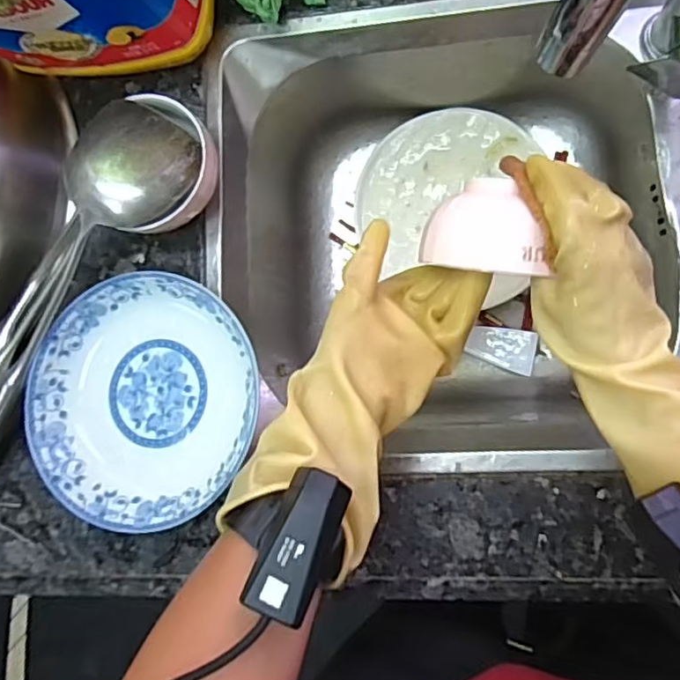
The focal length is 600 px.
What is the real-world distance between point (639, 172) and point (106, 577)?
0.592 metres

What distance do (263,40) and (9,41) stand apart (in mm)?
203

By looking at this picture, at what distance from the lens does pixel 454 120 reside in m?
0.636

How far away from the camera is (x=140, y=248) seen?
0.547 meters

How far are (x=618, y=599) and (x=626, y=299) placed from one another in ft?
0.745

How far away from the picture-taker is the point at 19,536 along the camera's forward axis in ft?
1.875

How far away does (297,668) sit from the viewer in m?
0.364

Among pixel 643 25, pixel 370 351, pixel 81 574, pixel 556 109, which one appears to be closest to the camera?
pixel 370 351

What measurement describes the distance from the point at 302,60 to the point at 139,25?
14.8cm

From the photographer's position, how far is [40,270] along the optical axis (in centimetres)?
51.9

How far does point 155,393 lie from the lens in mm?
531

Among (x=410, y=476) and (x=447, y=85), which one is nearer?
(x=410, y=476)

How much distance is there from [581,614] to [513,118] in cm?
47.8

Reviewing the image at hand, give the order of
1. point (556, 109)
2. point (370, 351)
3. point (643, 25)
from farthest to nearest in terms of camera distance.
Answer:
point (556, 109) > point (643, 25) > point (370, 351)

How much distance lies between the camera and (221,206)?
1.742ft

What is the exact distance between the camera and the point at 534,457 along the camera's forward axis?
1.552 feet

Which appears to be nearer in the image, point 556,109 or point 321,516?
point 321,516

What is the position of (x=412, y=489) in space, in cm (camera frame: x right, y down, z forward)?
(5.9, 10.8, 49.3)

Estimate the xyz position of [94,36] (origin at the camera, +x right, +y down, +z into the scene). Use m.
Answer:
(-0.193, -0.242, 0.456)

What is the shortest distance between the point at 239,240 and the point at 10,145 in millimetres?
212

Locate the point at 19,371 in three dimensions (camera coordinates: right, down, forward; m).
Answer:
(-0.258, 0.018, 0.529)

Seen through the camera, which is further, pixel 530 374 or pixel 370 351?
pixel 530 374

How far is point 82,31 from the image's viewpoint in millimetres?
447
